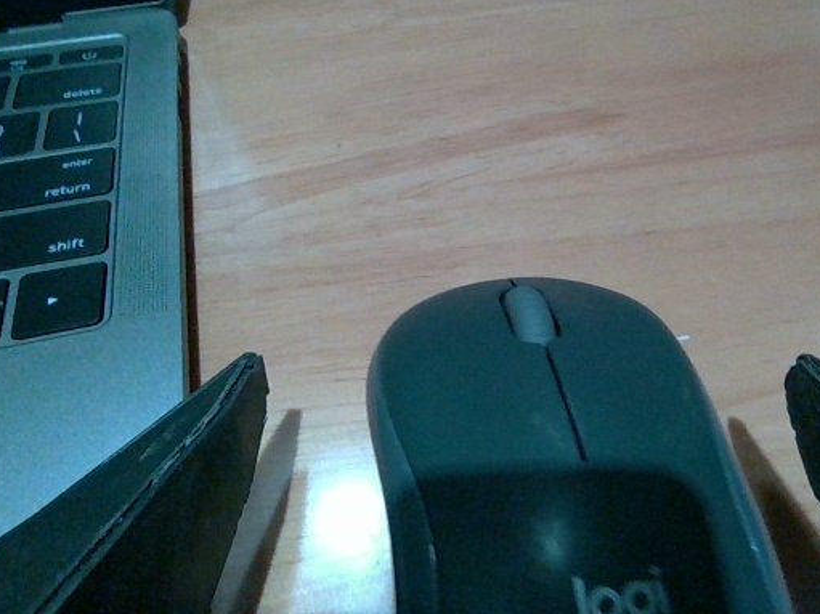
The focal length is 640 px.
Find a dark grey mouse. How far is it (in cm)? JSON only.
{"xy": [557, 462], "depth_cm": 8.7}
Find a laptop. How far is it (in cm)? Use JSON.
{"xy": [34, 244], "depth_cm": 14.4}
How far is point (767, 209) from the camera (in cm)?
18.2
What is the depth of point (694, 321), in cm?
15.5
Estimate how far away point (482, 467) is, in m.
0.087
